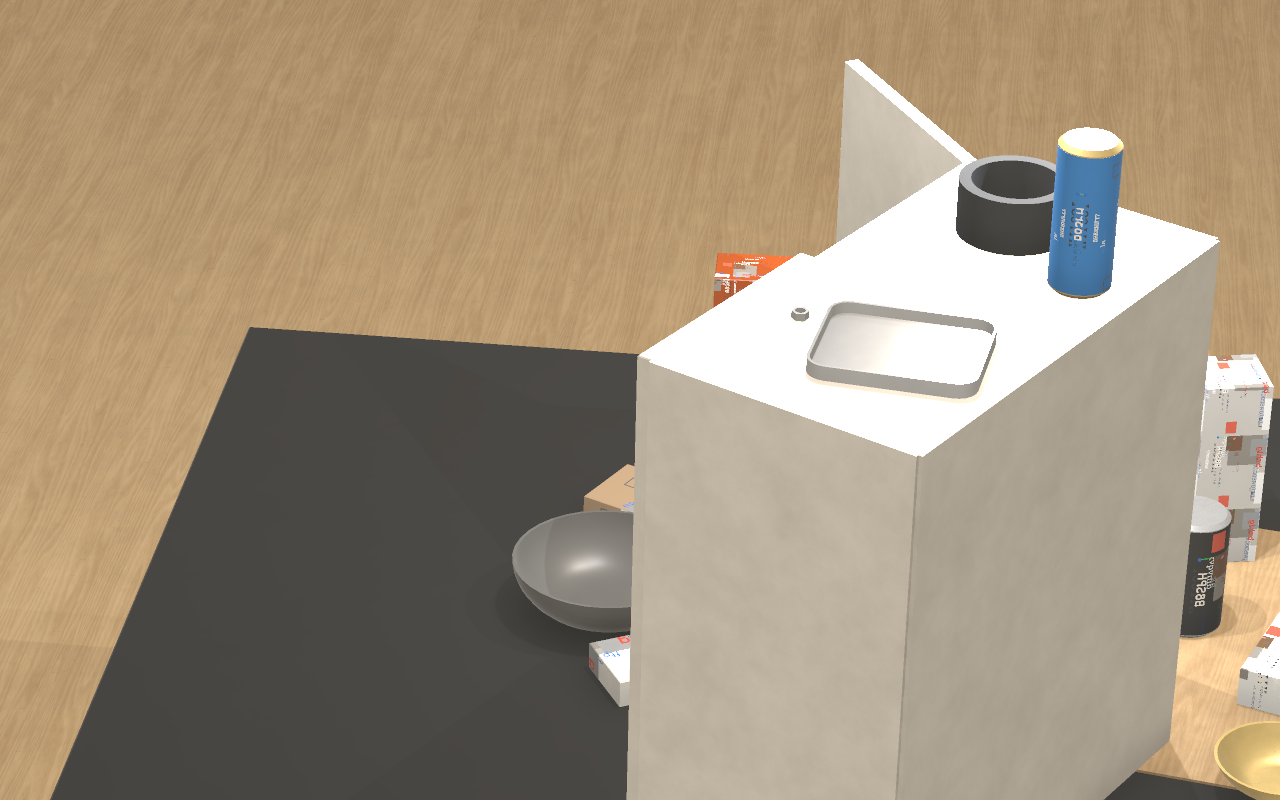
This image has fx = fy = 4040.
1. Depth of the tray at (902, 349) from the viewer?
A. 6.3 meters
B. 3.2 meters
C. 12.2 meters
B
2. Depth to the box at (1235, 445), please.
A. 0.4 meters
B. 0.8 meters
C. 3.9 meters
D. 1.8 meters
C
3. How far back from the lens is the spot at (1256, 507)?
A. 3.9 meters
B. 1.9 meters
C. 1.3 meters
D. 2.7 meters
A
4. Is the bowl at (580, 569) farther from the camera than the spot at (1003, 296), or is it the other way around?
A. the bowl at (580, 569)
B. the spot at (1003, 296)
A
